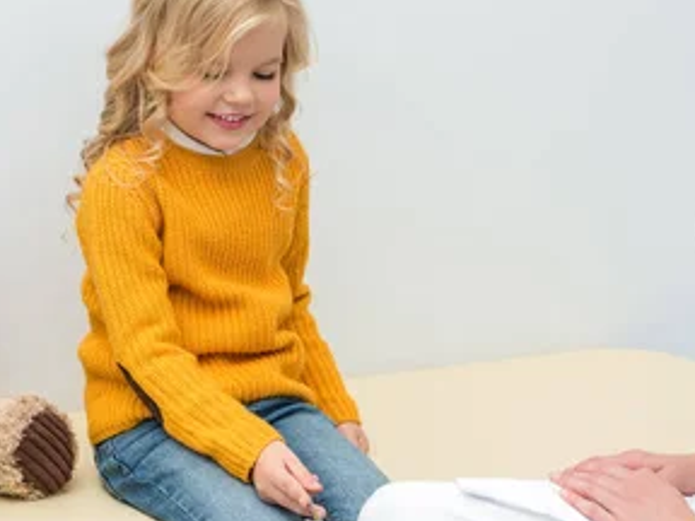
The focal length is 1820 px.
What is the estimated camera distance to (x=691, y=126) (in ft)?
9.26

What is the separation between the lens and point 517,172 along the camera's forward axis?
2693 millimetres

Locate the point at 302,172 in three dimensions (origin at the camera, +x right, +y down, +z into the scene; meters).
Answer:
(-0.05, -0.11, 2.20)

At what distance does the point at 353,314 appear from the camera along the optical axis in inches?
103

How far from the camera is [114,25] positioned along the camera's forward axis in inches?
92.1

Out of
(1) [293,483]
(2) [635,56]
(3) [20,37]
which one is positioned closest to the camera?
(1) [293,483]

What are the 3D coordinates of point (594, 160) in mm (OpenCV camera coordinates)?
(373, -151, 2754)

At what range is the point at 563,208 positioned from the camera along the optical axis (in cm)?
275

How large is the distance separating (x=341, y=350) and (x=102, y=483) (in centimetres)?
59

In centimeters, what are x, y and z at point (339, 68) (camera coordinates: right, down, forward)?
(-1, -27, 252)

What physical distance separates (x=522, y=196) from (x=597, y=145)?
5.8 inches

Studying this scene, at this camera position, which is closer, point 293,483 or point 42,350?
point 293,483

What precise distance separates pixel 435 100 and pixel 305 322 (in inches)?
19.3

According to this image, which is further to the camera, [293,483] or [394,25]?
[394,25]

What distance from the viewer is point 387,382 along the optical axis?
2589 mm

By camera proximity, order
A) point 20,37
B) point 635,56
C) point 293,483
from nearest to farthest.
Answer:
point 293,483, point 20,37, point 635,56

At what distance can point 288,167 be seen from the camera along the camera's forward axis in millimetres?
2175

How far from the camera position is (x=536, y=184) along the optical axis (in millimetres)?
2716

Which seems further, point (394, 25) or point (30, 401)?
point (394, 25)

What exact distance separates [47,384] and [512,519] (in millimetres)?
888

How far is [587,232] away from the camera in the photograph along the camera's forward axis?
2.78 metres

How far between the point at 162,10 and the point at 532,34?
2.58ft

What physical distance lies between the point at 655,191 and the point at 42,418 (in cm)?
116
